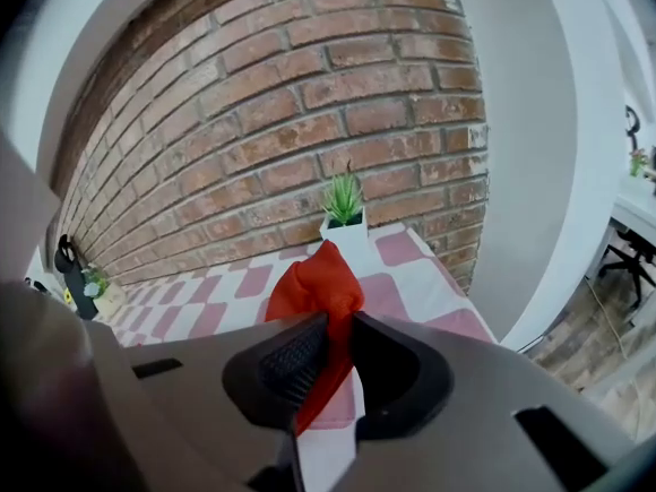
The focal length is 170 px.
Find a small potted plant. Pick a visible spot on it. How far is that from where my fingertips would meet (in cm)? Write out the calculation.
Where the fingertips would meet: pixel (332, 309), depth: about 10.7 cm
Small potted plant: pixel (348, 241), depth: about 25.1 cm
Forward = object depth - fingertip depth = 25.1 - 10.7 = 14.4 cm
Right of the fingertips: about 1.6 cm
Down from the fingertips: about -3.4 cm
Straight-line distance = sqrt(forward^2 + right^2 + down^2) = sqrt(14.4^2 + 1.6^2 + (-3.4)^2) = 14.9 cm
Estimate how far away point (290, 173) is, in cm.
29.5
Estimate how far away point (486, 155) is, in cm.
29.2
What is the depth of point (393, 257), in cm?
25.9
